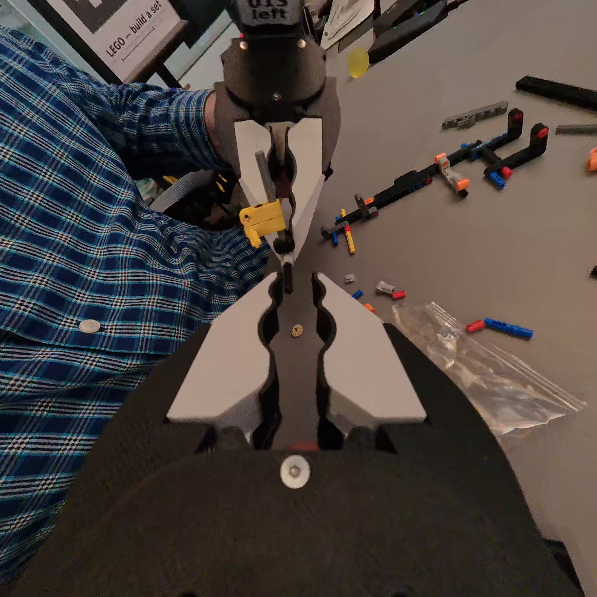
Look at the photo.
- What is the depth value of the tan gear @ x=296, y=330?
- approx. 0.250m
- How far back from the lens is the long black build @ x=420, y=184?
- approx. 0.249m
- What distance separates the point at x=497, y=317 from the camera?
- approx. 0.163m
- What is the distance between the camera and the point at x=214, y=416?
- approx. 0.063m
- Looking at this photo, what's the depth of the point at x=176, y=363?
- approx. 0.077m
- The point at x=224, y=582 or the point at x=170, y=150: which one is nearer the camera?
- the point at x=224, y=582
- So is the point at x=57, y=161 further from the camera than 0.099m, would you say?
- yes
